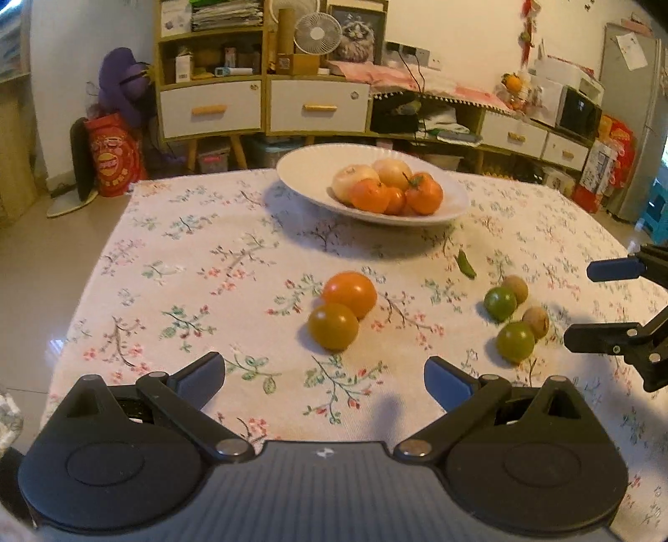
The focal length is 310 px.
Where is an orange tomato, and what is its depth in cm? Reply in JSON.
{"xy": [349, 292], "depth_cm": 20.3}
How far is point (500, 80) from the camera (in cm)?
120.1
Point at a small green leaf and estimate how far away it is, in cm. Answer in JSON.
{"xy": [466, 263], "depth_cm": 27.2}
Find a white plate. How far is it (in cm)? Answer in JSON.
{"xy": [309, 177], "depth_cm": 33.4}
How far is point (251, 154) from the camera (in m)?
1.157
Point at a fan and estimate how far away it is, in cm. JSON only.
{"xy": [314, 26], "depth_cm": 86.4}
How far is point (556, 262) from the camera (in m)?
0.291
